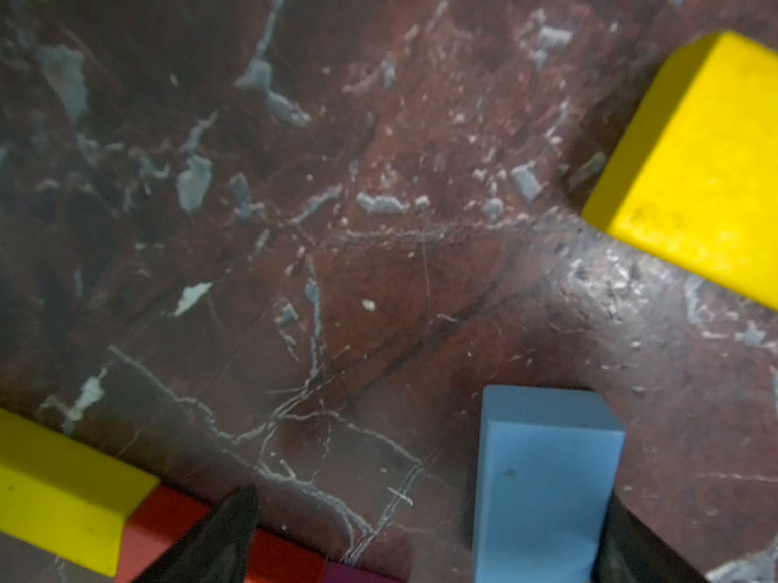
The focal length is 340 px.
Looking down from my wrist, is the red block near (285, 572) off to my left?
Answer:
Yes
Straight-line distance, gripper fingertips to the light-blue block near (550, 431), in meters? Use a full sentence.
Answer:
The light-blue block near (550, 431) is located 0.044 meters from the end effector's fingertips.
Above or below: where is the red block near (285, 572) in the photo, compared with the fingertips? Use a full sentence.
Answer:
The red block near (285, 572) appears below the fingertips in the photo.
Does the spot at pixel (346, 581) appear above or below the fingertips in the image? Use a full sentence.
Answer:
In the image, the spot at pixel (346, 581) is below the fingertips.
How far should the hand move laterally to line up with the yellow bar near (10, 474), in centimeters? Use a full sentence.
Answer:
I need to move sideways to line up with the yellow bar near (10, 474), and the move is 11.7 centimeters to the left.
